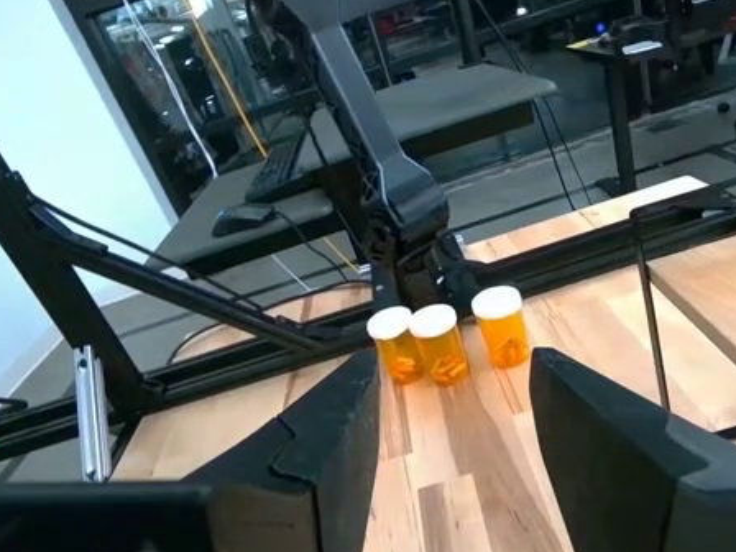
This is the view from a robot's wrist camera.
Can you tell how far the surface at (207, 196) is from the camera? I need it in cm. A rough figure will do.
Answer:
Relative to the camera, the surface at (207, 196) sits at a depth of 128 centimeters.
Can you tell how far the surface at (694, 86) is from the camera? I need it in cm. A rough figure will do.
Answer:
Relative to the camera, the surface at (694, 86) sits at a depth of 307 centimeters.
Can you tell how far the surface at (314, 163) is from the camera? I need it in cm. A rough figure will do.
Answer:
Relative to the camera, the surface at (314, 163) sits at a depth of 93 centimeters.
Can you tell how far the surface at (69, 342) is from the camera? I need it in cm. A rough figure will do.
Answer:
Relative to the camera, the surface at (69, 342) sits at a depth of 59 centimeters.
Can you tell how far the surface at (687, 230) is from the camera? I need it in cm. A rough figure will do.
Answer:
Relative to the camera, the surface at (687, 230) sits at a depth of 57 centimeters.
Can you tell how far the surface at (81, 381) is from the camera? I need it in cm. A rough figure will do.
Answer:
Relative to the camera, the surface at (81, 381) sits at a depth of 59 centimeters.
